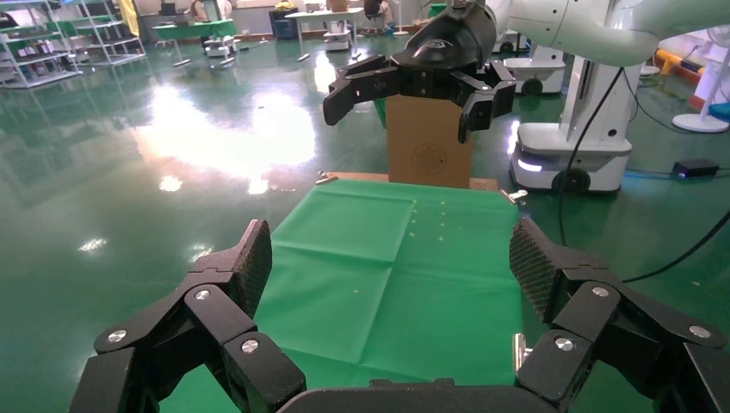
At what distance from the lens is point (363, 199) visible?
1.061 m

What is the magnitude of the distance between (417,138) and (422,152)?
0.245 feet

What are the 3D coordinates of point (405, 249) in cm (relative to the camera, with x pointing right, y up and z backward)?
(9.3, -8.8, -87.2)

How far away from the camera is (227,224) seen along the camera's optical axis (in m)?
2.398

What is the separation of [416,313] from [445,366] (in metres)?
0.118

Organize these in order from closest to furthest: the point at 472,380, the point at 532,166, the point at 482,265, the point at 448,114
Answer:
the point at 472,380 → the point at 482,265 → the point at 448,114 → the point at 532,166

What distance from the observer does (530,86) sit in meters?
4.023

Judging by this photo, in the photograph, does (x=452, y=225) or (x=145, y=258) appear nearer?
(x=452, y=225)

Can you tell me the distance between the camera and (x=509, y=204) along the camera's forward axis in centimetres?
102.2

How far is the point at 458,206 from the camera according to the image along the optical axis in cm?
101.9

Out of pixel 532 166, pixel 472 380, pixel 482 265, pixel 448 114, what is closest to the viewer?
pixel 472 380

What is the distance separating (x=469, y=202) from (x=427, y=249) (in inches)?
9.61

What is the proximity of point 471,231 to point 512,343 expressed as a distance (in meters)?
0.332

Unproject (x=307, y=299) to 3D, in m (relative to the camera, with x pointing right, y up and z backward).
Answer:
(-0.115, -0.176, -0.741)

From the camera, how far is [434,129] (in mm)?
1704

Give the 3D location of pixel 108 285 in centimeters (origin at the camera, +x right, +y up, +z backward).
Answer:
(-135.9, -39.1, -195.7)

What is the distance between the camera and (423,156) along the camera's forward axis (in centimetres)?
179.2

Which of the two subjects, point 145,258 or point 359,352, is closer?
point 359,352

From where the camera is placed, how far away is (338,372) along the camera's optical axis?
608 millimetres

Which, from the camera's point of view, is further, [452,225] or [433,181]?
[433,181]

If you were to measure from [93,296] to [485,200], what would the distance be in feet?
6.468

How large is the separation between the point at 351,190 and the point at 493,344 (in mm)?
604

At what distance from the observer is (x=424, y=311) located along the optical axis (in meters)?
0.713
